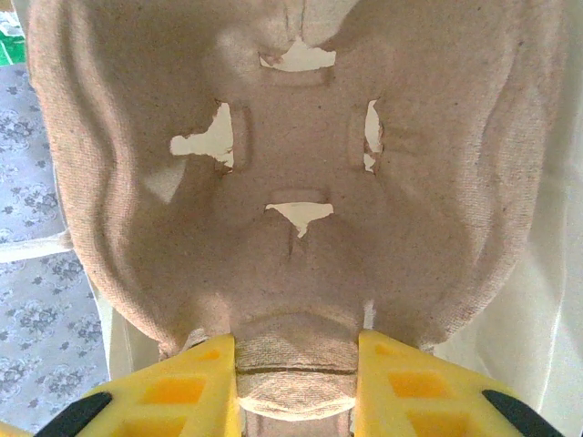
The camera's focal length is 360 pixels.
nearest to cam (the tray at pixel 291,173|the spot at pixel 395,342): spot at pixel 395,342
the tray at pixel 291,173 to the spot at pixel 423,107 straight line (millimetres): 44
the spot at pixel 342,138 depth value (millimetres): 111
